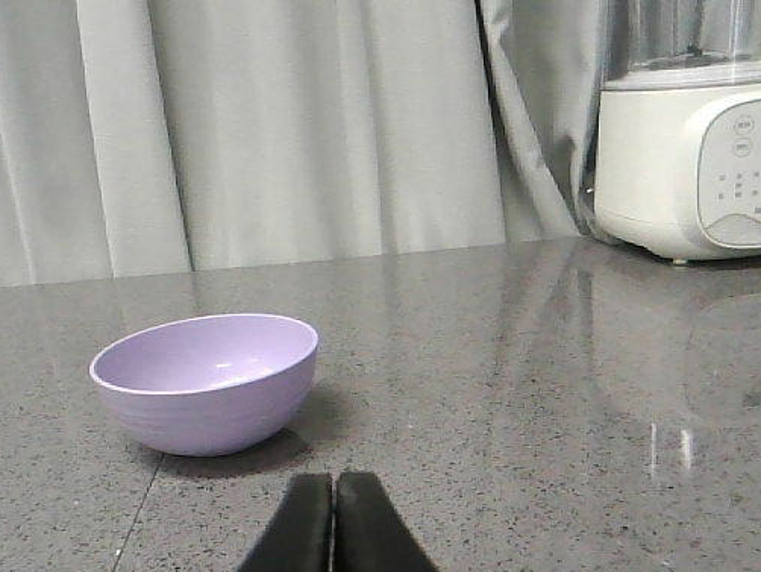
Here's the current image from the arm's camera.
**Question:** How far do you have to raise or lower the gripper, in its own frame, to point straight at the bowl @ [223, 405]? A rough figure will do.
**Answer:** Down: 10 cm

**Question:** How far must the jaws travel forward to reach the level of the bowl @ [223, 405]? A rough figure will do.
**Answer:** 25 cm

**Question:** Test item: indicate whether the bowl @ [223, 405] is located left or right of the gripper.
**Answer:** Left

